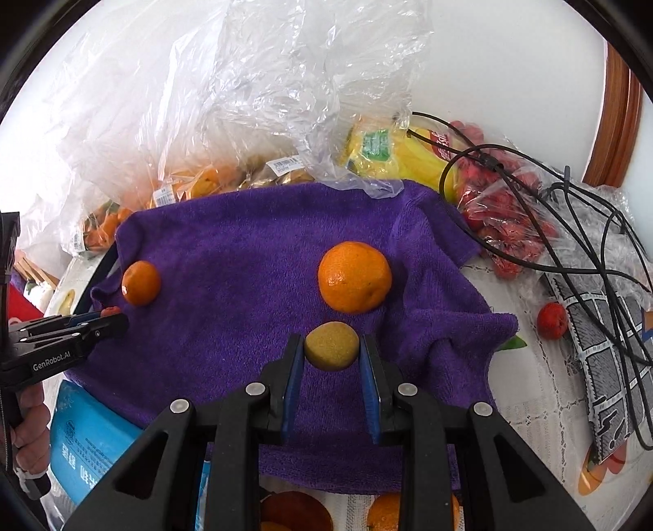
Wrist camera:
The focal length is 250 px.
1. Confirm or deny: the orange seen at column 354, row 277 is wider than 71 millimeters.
no
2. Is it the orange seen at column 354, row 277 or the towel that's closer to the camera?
The closer one is the orange.
